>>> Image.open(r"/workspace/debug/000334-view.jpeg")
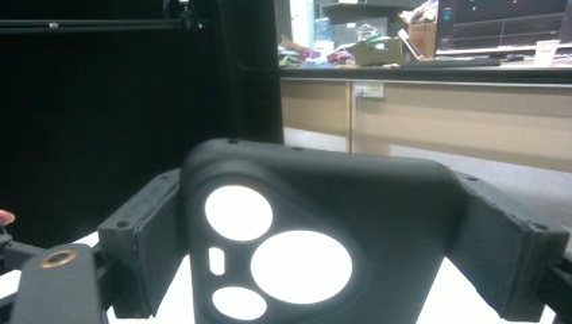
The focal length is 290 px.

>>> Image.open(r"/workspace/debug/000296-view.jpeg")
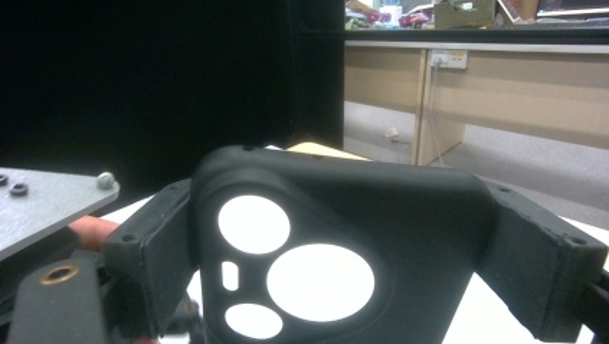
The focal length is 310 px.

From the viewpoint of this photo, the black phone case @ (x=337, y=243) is 8.1 cm away.
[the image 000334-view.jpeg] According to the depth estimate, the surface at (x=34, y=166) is 92.9 cm from the camera.
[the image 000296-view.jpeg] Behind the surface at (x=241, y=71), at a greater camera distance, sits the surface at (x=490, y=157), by 49.6 cm.
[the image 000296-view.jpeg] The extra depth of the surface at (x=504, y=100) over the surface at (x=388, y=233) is 129.9 cm.
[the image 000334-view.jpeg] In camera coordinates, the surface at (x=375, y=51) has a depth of 161.2 cm.
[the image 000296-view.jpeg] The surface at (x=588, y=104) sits 119.3 cm from the camera.
